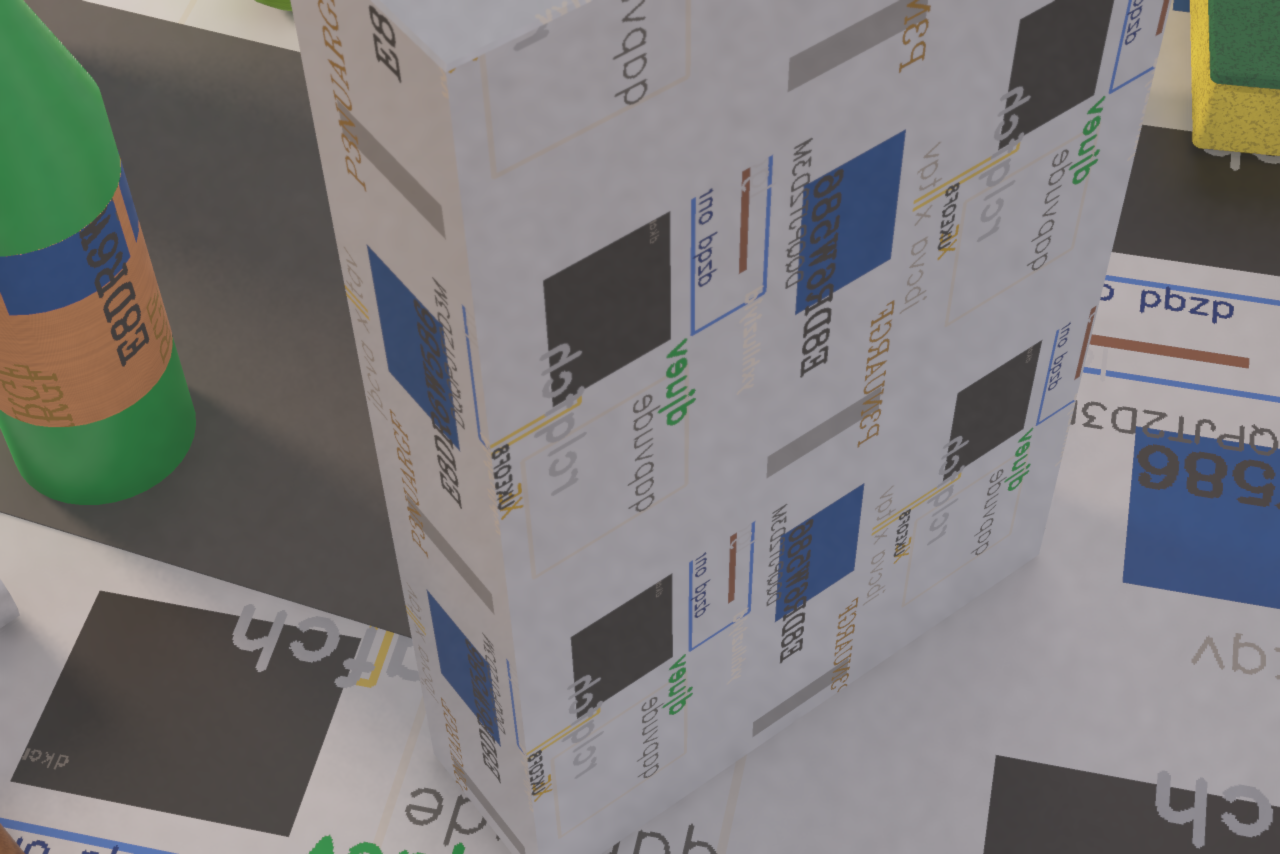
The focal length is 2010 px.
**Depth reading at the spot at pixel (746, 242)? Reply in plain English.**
The distance from the camera to the spot at pixel (746, 242) comes out to 413 millimetres.

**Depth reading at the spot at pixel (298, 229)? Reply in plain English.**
The distance from the camera to the spot at pixel (298, 229) comes out to 722 millimetres.

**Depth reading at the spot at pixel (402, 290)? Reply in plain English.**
The distance from the camera to the spot at pixel (402, 290) comes out to 400 millimetres.

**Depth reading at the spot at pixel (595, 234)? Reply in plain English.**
The distance from the camera to the spot at pixel (595, 234) comes out to 380 millimetres.

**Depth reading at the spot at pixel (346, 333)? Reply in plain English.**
The distance from the camera to the spot at pixel (346, 333) comes out to 691 millimetres.

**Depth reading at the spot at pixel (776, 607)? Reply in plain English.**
The distance from the camera to the spot at pixel (776, 607) comes out to 534 millimetres.

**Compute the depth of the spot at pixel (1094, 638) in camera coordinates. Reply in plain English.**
The spot at pixel (1094, 638) appears at a camera distance of 609 millimetres.

